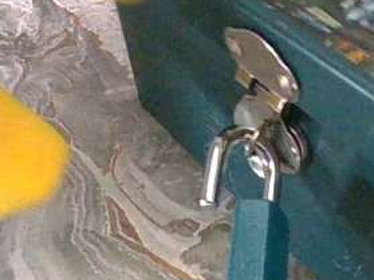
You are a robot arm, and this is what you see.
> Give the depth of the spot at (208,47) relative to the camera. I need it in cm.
12.6
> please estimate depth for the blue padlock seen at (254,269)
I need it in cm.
9.0
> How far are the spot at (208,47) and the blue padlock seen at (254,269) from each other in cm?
5.7
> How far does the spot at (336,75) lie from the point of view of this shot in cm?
8.8
